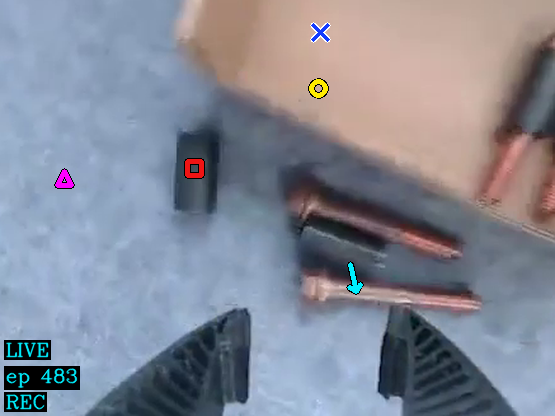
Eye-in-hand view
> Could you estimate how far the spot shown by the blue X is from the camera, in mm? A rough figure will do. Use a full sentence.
The distance between the camera and the spot shown by the blue X comes out to 235 mm.
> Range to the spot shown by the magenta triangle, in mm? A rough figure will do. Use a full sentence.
The picture puts the spot shown by the magenta triangle at a depth of 269 mm.
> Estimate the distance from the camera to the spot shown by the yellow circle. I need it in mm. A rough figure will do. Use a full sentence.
The spot shown by the yellow circle sits 237 mm from the camera.
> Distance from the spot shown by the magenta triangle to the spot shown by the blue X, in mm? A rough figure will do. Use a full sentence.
The real-world distance between the spot shown by the blue X and the spot shown by the magenta triangle is approximately 132 mm.
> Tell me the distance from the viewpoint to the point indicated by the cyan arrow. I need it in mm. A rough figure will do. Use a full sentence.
The point indicated by the cyan arrow appears at a camera distance of 239 mm.
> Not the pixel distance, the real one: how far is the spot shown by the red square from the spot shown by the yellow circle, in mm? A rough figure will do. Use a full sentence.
The spot shown by the yellow circle lies at a distance from the spot shown by the red square of about 61 mm.
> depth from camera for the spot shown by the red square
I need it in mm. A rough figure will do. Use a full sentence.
From where the picture was taken, the spot shown by the red square is about 243 mm away.
